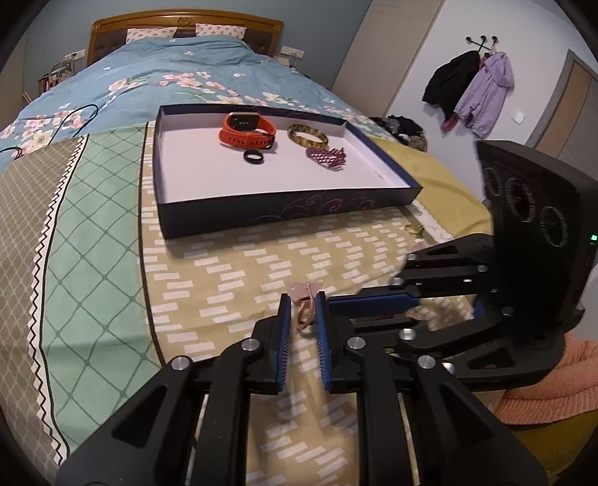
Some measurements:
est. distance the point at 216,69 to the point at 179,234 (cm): 112.1
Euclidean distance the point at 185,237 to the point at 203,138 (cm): 14.9
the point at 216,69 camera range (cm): 82.7
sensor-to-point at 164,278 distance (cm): 12.1
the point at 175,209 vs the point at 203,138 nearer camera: point at 175,209
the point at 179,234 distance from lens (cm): 14.1
